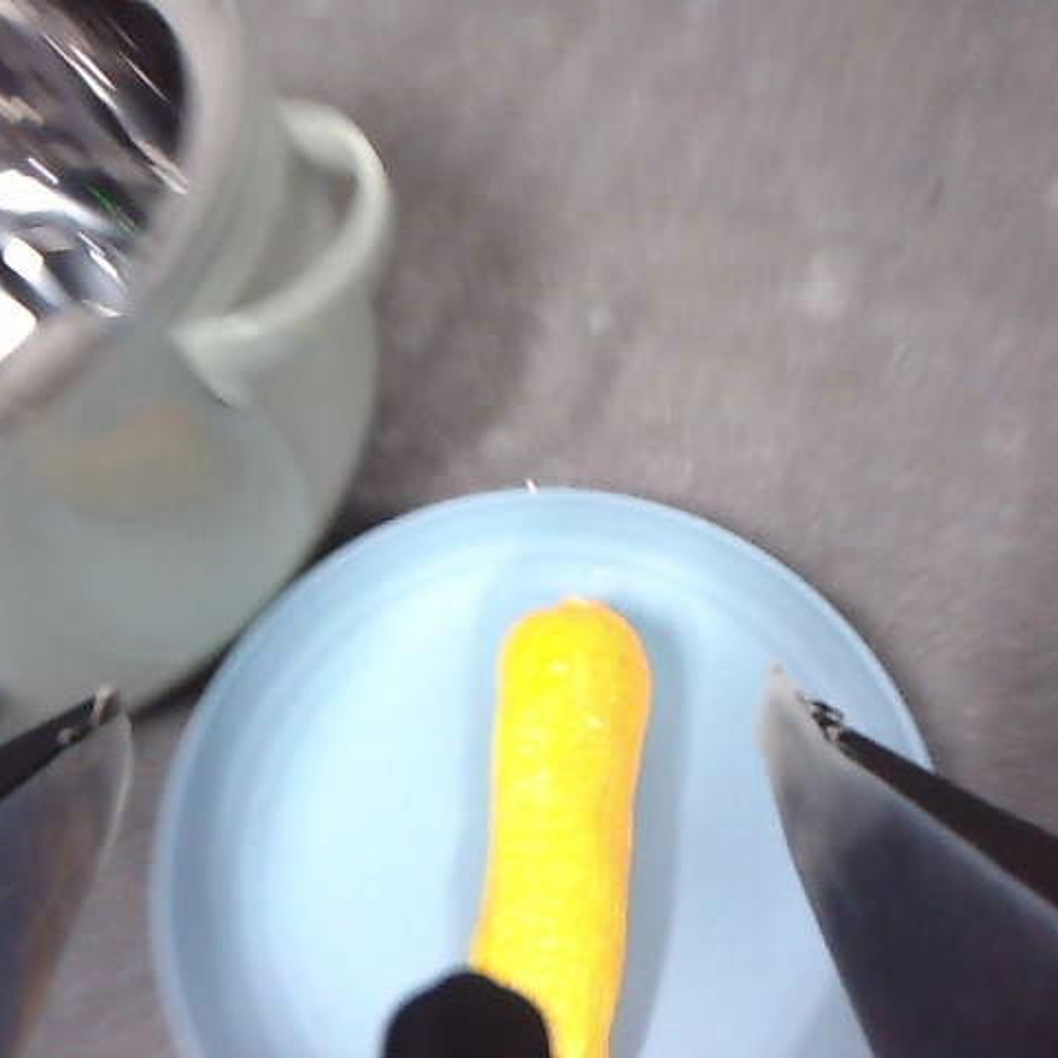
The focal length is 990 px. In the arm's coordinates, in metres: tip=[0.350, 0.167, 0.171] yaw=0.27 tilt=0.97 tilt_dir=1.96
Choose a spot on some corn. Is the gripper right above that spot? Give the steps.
Corn: at (565, 805)
Spot straight below the gripper: (534, 919)
Error right in the picture ≈ 0.009 m
Error up in the picture ≈ 0.025 m
Picture right, in the arm's axes = (cos(yaw), sin(yaw)) = (cos(0.27), sin(0.27)) = (0.964, 0.267)
Picture up, in the arm's axes = (-sin(yaw), cos(yaw)) = (-0.267, 0.964)
Move = error right × picture right + error up × picture up = 0.009 × (0.964, 0.267) + 0.025 × (-0.267, 0.964) = (0.002, 0.027) m
Goal = tip + move = (0.350, 0.167) + (0.002, 0.027) = (0.352, 0.194) m
Distance to move = √(0.002² + 0.027²) = 0.027 m
Lined up (within 0.02 m)? 0.027 ≥ 0.02, so no
